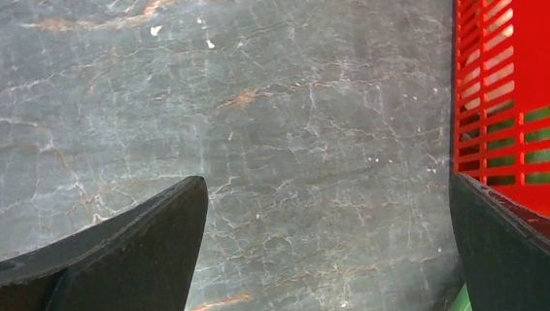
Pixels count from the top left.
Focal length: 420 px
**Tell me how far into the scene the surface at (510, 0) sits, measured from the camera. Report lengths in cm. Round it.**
approximately 31 centimeters

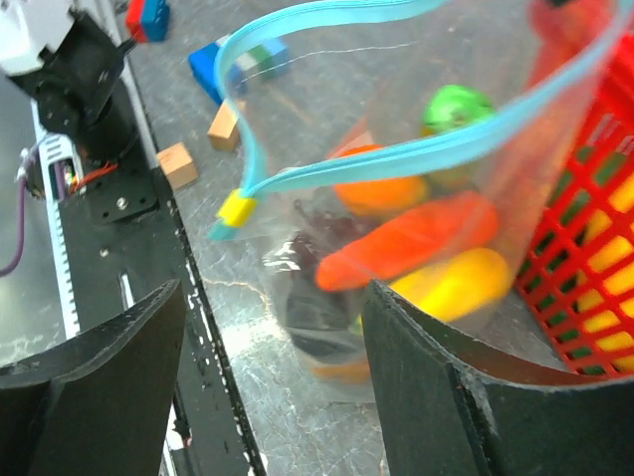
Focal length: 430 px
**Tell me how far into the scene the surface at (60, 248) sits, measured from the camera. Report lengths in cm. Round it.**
approximately 41 centimeters

